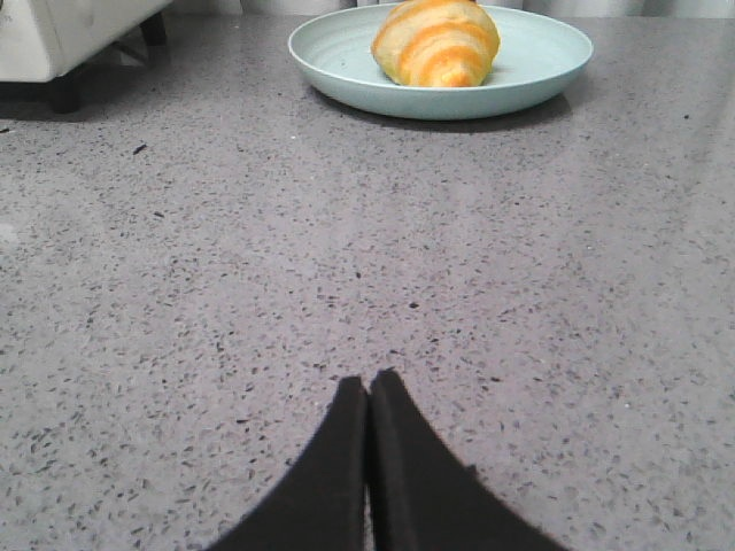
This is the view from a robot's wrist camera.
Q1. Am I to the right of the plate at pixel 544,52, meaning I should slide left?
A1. no

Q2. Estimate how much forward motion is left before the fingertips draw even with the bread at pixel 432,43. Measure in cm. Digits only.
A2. 27.5

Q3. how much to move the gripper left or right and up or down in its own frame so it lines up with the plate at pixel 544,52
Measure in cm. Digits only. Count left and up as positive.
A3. -13.0, 7.0

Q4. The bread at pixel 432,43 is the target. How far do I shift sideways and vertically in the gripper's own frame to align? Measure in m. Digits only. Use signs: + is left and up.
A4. -0.041, 0.076

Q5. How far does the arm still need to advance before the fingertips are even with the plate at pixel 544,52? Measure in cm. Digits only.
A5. 33.9

